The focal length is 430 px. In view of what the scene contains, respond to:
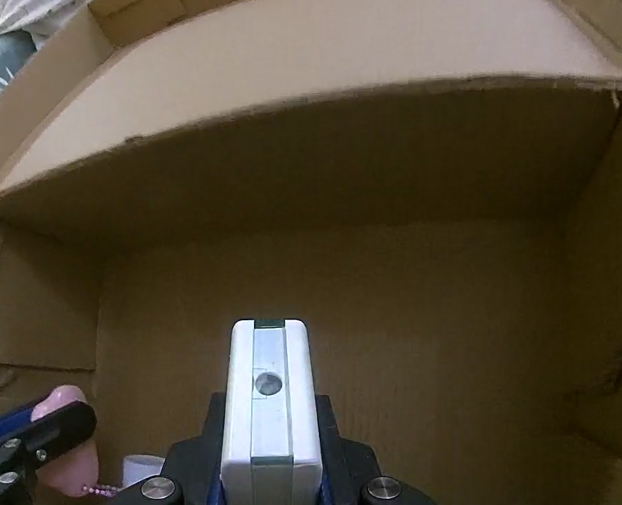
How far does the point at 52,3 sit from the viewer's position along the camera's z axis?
1.283 ft

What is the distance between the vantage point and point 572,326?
15.8 centimetres

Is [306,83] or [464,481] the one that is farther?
[464,481]

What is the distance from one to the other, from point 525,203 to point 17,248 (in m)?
0.254

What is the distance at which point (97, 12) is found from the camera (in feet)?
0.837

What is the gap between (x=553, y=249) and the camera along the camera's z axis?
172 millimetres

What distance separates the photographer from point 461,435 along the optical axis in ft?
0.540

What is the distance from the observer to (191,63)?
0.543 feet

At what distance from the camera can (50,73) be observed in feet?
0.735

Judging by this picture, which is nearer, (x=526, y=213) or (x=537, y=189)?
(x=537, y=189)

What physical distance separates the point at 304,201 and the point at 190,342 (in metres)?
0.103

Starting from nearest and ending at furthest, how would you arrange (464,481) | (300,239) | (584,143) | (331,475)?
(331,475)
(584,143)
(464,481)
(300,239)

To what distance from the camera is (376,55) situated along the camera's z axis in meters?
0.119

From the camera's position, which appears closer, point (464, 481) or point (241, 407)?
point (241, 407)

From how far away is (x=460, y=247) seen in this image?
0.187 metres

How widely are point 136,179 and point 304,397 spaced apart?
11.1cm

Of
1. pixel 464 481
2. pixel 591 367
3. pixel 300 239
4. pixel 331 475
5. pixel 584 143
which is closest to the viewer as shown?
pixel 331 475

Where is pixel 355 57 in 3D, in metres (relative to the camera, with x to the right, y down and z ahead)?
(0.015, -0.060, 0.122)

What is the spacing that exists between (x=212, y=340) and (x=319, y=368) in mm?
62

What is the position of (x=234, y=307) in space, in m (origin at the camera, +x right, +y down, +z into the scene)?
(-0.039, 0.028, 0.217)

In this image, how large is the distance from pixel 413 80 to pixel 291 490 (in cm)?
10.1

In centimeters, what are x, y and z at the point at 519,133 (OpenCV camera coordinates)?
(6.2, -3.7, 11.3)

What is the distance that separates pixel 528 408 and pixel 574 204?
0.289 feet
